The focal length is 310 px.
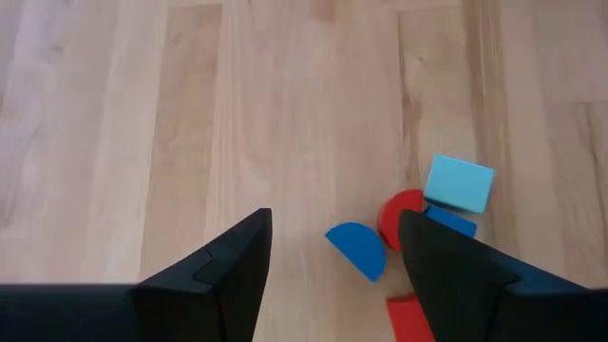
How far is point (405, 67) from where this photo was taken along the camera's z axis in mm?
224

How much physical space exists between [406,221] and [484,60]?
18.1cm

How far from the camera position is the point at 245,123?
230mm

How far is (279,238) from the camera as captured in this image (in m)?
0.21

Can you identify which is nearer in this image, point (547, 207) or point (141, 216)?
point (547, 207)

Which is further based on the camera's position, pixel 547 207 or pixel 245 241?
pixel 547 207

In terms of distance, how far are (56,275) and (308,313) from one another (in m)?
0.19

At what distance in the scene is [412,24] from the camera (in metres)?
0.23

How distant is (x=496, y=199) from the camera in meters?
0.20

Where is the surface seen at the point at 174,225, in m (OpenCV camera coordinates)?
(-0.095, 0.037, 0.221)

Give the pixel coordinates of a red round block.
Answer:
[397,215]

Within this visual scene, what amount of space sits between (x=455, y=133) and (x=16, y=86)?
35.7 cm

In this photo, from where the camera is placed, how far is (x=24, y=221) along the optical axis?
235 millimetres

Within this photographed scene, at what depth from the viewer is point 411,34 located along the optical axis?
0.751ft

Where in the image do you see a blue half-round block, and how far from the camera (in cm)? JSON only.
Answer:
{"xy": [357, 249], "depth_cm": 17.5}

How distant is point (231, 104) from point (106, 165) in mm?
108

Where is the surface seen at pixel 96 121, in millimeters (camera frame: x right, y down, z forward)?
(-169, -43, 245)

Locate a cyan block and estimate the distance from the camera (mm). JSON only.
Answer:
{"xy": [458, 183], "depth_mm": 187}

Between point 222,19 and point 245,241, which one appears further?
point 222,19

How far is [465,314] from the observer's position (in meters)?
0.07
